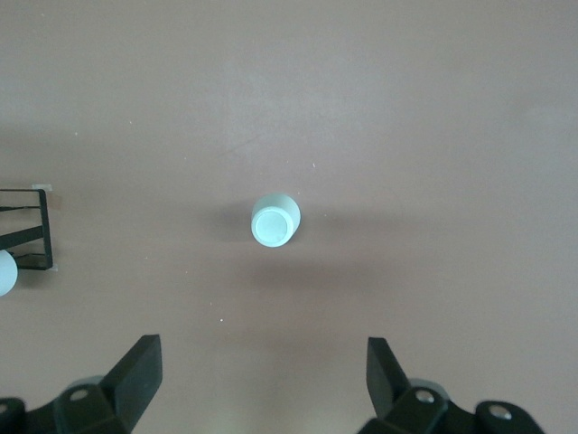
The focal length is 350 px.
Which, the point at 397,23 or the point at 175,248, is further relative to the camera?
the point at 175,248

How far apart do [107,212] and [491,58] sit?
2.061 ft

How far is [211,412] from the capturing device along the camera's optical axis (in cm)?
61.4

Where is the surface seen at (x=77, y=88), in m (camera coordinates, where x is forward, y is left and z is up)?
(0.522, 0.323, 0.196)

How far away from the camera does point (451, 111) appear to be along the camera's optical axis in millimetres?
516

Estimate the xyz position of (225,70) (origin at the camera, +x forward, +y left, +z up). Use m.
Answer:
(0.513, 0.097, 0.217)

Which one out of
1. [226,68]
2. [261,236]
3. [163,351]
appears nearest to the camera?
[261,236]

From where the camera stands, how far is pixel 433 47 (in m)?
0.501

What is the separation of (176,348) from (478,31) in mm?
682

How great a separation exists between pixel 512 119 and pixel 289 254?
39.3 cm

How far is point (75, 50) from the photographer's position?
51.2 cm

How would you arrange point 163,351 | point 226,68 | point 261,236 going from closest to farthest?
point 261,236
point 226,68
point 163,351

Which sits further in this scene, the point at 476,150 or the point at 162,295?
the point at 162,295

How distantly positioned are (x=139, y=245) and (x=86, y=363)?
0.241 meters

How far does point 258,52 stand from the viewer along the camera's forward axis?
0.507 m

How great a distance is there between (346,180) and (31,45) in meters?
0.509

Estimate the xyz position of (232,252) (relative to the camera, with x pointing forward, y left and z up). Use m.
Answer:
(0.562, 0.094, -0.055)

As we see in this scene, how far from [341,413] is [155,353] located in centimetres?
56.4

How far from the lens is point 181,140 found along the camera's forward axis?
532 millimetres

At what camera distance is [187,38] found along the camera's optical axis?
0.506 metres

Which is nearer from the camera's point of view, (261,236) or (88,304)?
(261,236)

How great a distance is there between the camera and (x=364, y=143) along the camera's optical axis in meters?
0.527

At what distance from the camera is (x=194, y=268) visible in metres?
0.568
